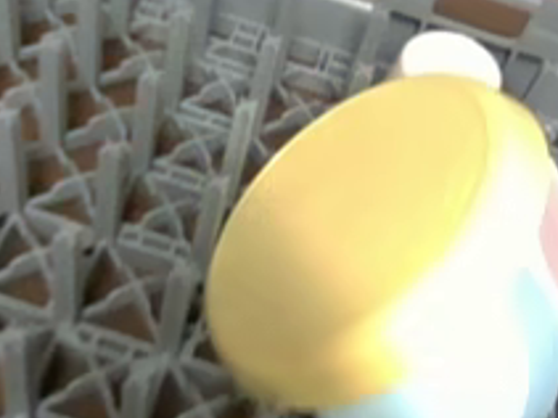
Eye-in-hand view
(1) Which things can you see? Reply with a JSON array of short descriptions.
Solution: ["grey plastic rack with prongs", "rounded object with a yellow base and pale sides", "small white rounded object"]
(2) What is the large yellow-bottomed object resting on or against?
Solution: It is resting on or against the grey pronged rack.
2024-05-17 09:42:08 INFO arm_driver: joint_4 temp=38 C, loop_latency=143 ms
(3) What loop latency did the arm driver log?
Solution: The arm driver logged a loop latency of 143 ms.
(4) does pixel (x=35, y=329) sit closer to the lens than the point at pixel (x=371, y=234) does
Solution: No.
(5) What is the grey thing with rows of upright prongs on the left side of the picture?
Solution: A plastic dish rack
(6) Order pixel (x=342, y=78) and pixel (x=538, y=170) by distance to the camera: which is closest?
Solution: pixel (x=538, y=170)
